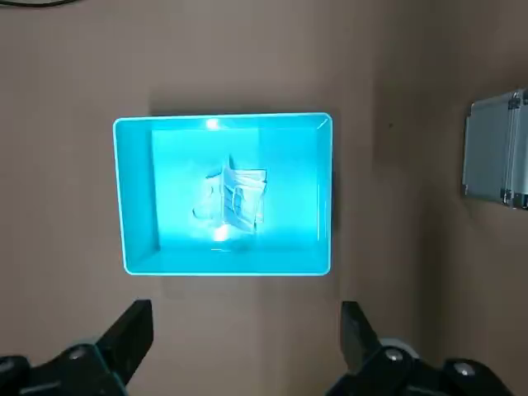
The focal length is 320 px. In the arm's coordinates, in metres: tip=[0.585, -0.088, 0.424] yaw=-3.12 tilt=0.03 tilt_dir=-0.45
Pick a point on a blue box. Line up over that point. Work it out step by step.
Blue box: pixel (224, 194)
Going straight down, the gripper lands at: (270, 204)
Offset right in the image ≈ -0.080 m
Offset up in the image ≈ 0.019 m
Image right, in the arm's axes = (cos(yaw), sin(yaw)) = (cos(-3.12), sin(-3.12)) = (-1.000, -0.022)
Image up, in the arm's axes = (-sin(yaw), cos(yaw)) = (0.022, -1.000)
Move = offset right × image right + offset up × image up = -0.080 × (-1.000, -0.022) + 0.019 × (0.022, -1.000) = (0.080, -0.017) m
Goal = tip + move = (0.585, -0.088) + (0.080, -0.017) = (0.665, -0.105) m
Length of the move = √(0.080² + (-0.017)²) = 0.082 m
Already lined up (within 0.02 m)? 0.082 ≥ 0.02, so no
